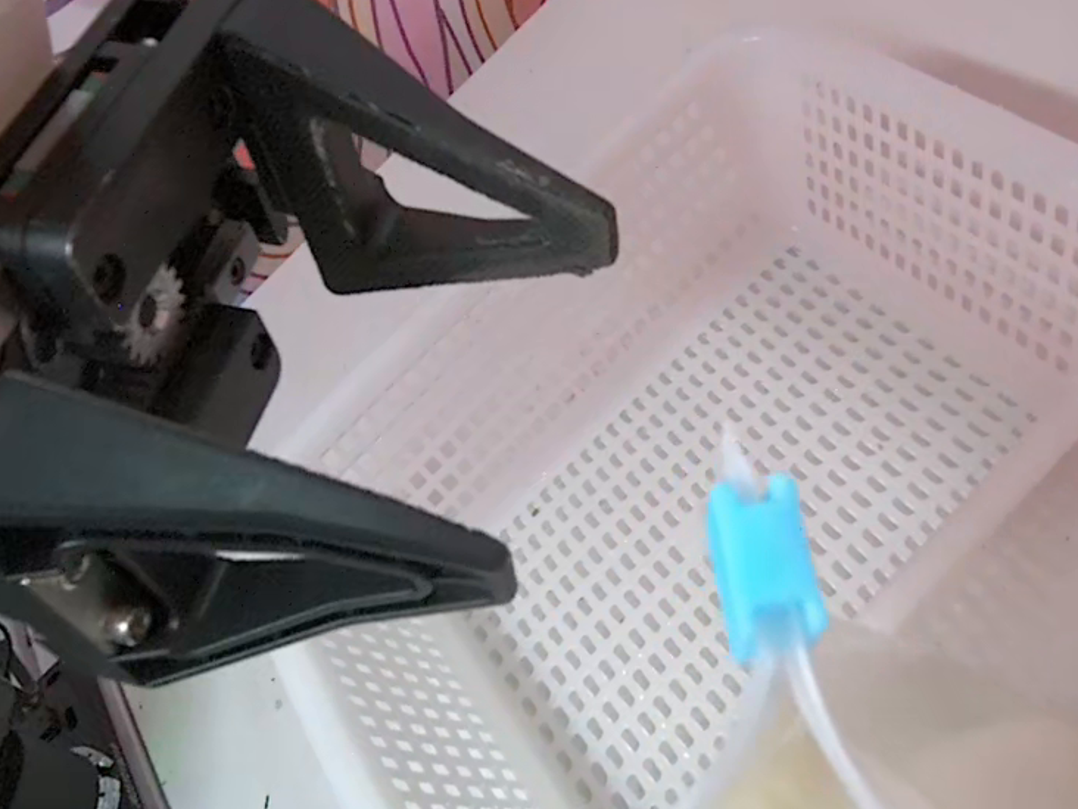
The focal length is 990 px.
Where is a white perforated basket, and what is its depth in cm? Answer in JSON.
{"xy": [893, 289], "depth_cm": 50.3}
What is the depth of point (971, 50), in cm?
57.6
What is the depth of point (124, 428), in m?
0.144
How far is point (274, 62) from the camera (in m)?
0.181
